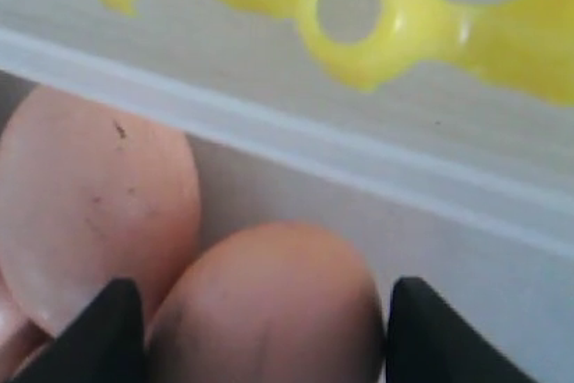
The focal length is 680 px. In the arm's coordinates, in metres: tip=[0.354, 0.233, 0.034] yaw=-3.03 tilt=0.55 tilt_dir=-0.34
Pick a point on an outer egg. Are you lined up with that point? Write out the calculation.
Outer egg: at (258, 355)
Where the gripper would land: (267, 327)
Offset right in the image ~ 0.004 m
Offset up in the image ~ 0.001 m
Image right, in the arm's axes = (cos(yaw), sin(yaw)) = (cos(-3.03), sin(-3.03)) = (-0.994, -0.111)
Image up, in the arm's axes = (-sin(yaw), cos(yaw)) = (0.111, -0.994)
Move = offset right * image right + offset up * image up = 0.004 * (-0.994, -0.111) + 0.001 * (0.111, -0.994) = (-0.004, -0.001) m
New position = tip + move = (0.354, 0.233) + (-0.004, -0.001) = (0.350, 0.232) m
Distance to move = sqrt((-0.004)**2 + (-0.001)**2) = 0.004 m
Lined up (within 0.02 m)? 0.004 < 0.02, so yes
